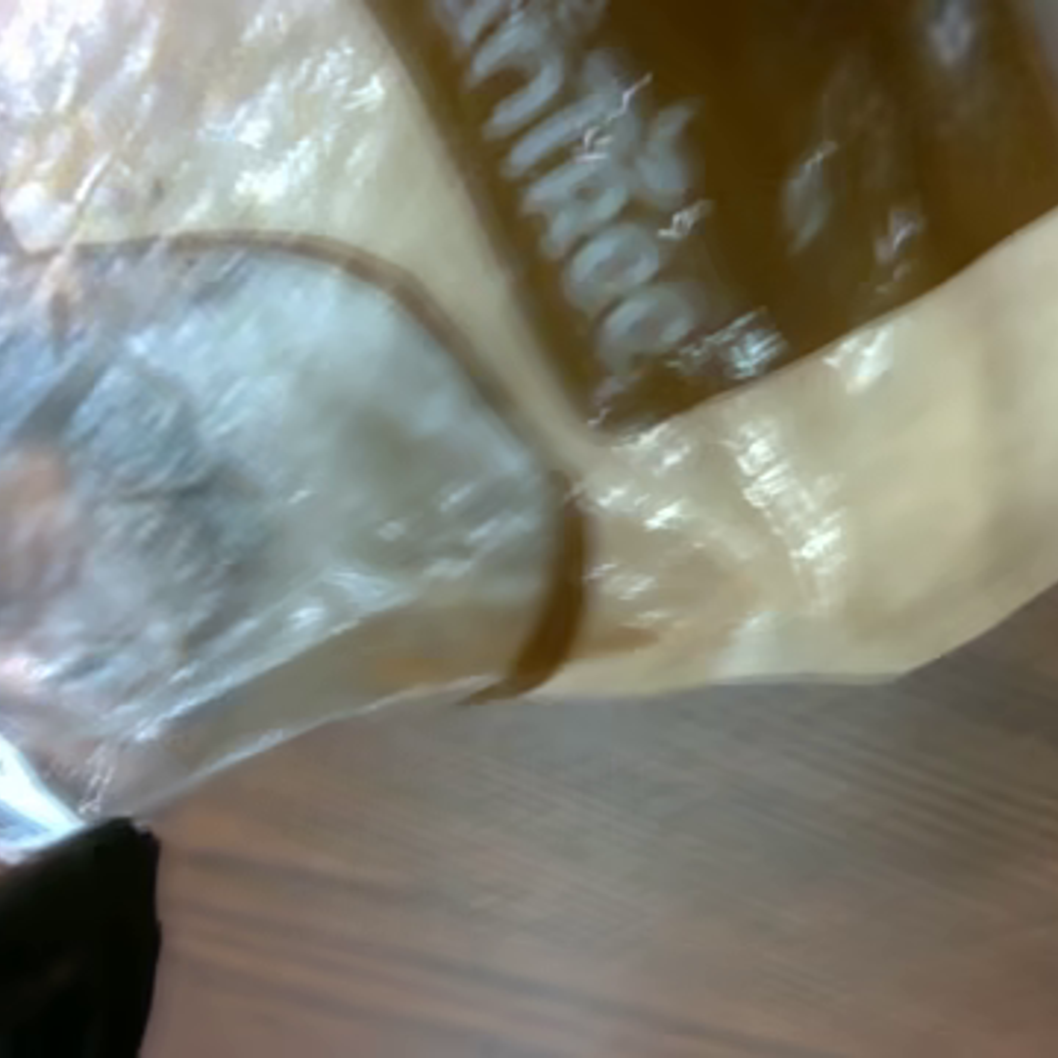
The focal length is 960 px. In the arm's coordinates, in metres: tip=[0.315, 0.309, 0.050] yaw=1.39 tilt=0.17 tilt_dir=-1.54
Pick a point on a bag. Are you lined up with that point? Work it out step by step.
Bag: pixel (354, 354)
Going straight down, the gripper lands at: (698, 656)
Error right in the image ≈ -0.046 m
Error up in the image ≈ 0.038 m
Image right, in the arm's axes = (cos(yaw), sin(yaw)) = (cos(1.39), sin(1.39)) = (0.180, 0.984)
Image up, in the arm's axes = (-sin(yaw), cos(yaw)) = (-0.984, 0.180)
Move = error right · image right + error up · image up = -0.046 · (0.180, 0.984) + 0.038 · (-0.984, 0.180) = (-0.046, -0.038) m
New position = tip + move = (0.315, 0.309) + (-0.046, -0.038) = (0.269, 0.271) m
Length of the move = √((-0.046)² + (-0.038)²) = 0.060 m
Lined up (within 0.02 m)? 0.060 ≥ 0.02, so no
